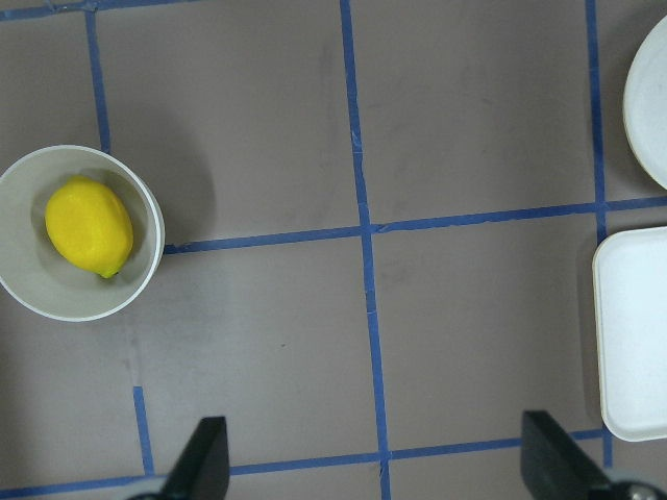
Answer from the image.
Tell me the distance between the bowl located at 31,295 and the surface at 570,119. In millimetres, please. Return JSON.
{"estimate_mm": 532}
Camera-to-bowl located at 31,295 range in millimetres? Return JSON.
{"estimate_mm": 429}
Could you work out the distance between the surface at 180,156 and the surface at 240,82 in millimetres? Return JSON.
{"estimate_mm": 93}
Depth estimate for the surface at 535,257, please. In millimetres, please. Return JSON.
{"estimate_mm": 492}
